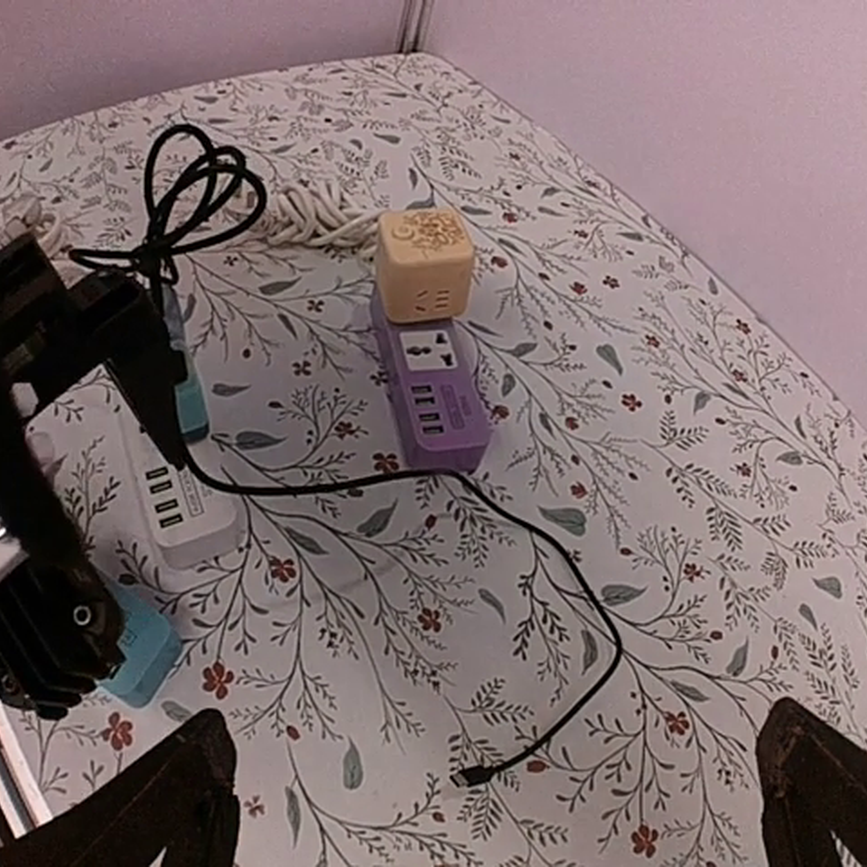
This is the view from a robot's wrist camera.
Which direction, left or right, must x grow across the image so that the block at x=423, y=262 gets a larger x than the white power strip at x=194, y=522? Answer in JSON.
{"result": "right"}

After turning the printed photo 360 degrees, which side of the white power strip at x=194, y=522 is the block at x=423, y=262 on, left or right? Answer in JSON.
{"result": "right"}

